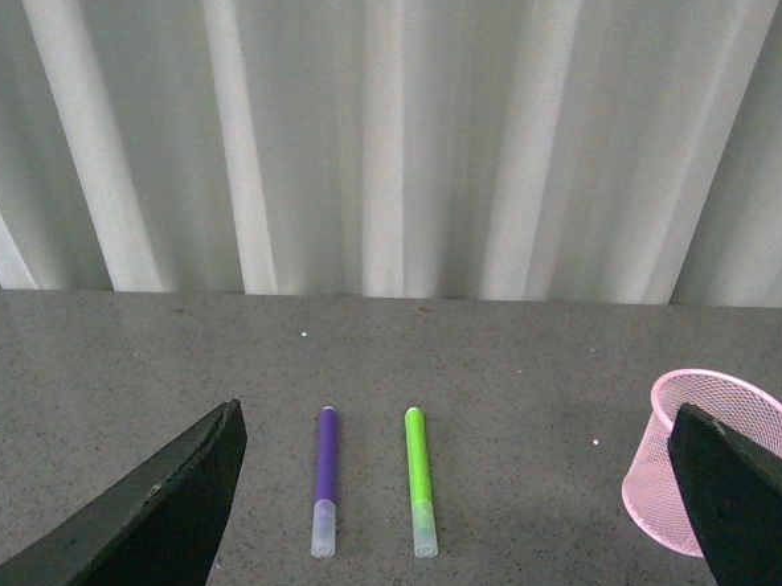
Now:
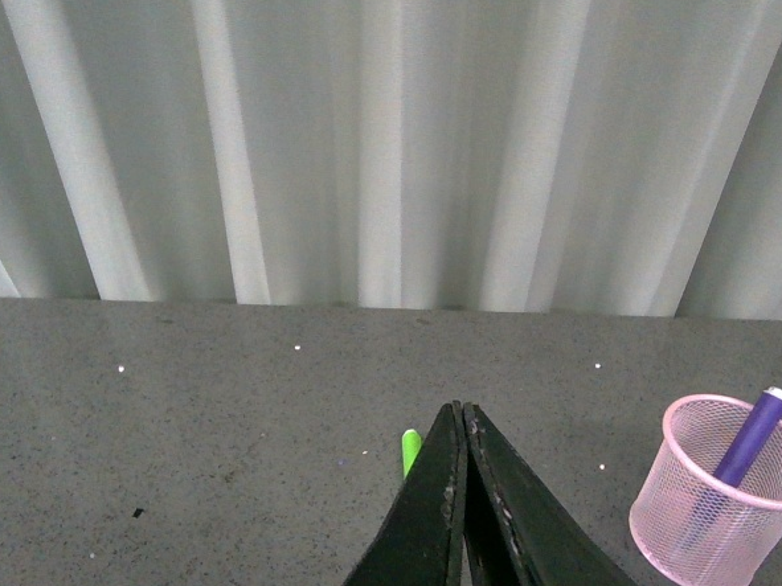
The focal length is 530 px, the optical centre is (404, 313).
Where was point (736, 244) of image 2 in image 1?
[727, 233]
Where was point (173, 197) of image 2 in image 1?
[184, 192]
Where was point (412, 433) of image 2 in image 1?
[414, 411]
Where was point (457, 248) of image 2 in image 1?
[457, 239]
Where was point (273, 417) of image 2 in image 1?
[282, 397]
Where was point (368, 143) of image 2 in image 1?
[371, 138]
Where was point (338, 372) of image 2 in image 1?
[343, 356]
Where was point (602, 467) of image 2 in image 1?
[596, 442]
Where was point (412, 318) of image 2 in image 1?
[414, 306]
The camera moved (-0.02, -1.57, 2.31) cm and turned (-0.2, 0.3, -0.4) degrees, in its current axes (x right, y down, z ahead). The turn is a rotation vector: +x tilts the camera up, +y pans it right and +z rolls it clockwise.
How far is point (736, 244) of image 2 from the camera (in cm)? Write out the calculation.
Match in image 1: (727, 233)
Lens distortion: small
With the camera's turn undone = (727, 233) rotated by (0.2, -0.3, 0.4) degrees = (724, 234)
Shift in x = 724 − 736 = -12 px
Pixels from centre = 724 − 404 = 320 px
Depth = (focal length × move right − pixels from centre × move ahead) ÷ shift = (530 × (-0.02) − 320 × 2.31) ÷ (-12) = (-10.6 − 739.2) ÷ (-12) = -749.8 ÷ (-12) = 62.5 cm
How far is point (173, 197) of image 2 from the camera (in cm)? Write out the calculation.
Match in image 1: (184, 192)
Lens distortion: small
With the camera's turn undone = (184, 192) rotated by (0.2, -0.3, 0.4) degrees = (181, 188)
Shift in y = 188 − 197 = -9 px, too small to triangulate
Depth by eye ≈ 59.3 cm
